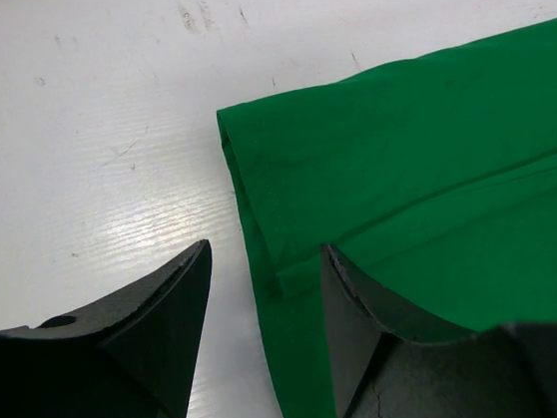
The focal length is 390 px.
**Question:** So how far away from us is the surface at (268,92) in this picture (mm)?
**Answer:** 271mm

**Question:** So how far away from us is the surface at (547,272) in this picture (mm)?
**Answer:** 280mm

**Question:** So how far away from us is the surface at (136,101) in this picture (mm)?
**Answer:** 258mm

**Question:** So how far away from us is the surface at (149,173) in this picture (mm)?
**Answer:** 254mm

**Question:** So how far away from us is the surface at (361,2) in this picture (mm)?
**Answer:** 289mm

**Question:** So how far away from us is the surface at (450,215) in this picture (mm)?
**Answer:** 273mm

